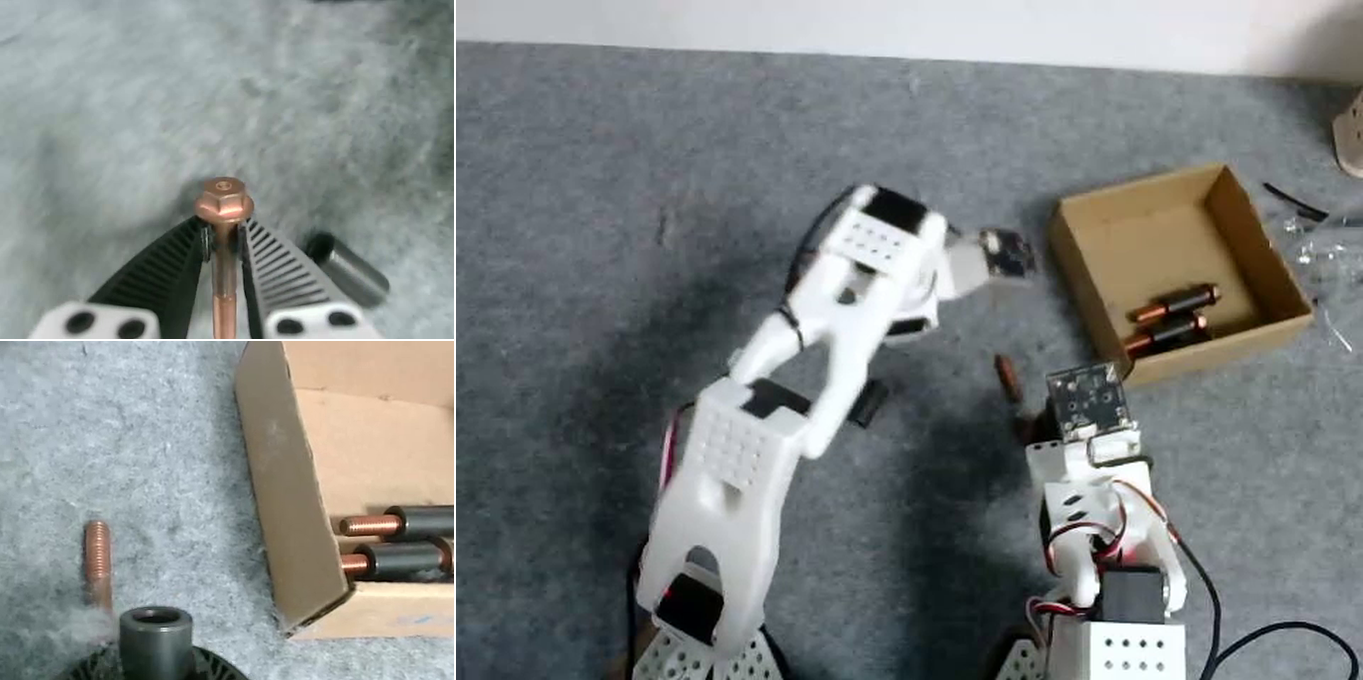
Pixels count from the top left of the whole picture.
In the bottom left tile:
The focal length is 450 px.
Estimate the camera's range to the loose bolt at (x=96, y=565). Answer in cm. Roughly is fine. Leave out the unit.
17
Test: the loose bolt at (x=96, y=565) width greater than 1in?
No.
